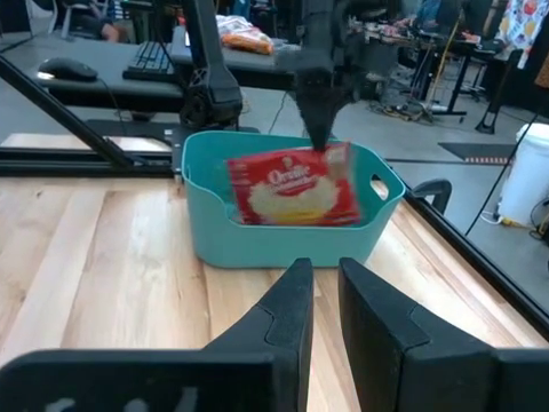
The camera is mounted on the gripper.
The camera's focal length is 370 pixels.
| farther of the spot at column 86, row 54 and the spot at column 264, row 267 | The spot at column 86, row 54 |
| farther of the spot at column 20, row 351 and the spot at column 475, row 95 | The spot at column 475, row 95 |
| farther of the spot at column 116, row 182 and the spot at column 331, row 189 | The spot at column 116, row 182 |
